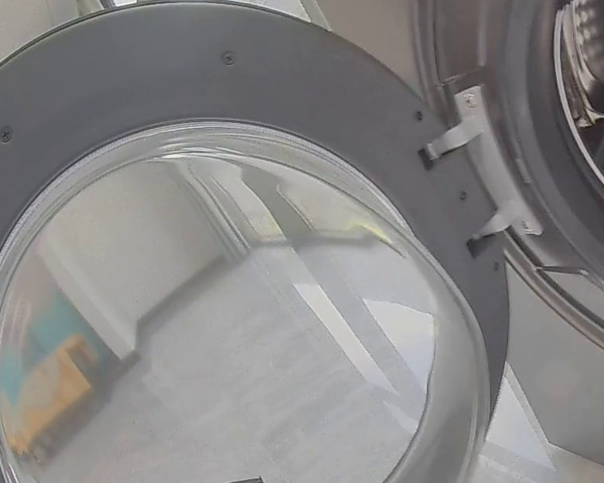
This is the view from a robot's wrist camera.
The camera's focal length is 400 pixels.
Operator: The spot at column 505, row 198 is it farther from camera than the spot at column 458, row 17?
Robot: yep
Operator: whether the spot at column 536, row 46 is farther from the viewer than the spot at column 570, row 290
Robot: nope
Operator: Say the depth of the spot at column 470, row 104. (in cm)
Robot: ~26.9 centimetres
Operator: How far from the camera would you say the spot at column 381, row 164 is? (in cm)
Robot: ~26.6 centimetres
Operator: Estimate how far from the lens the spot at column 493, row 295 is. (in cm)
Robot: ~29.4 centimetres
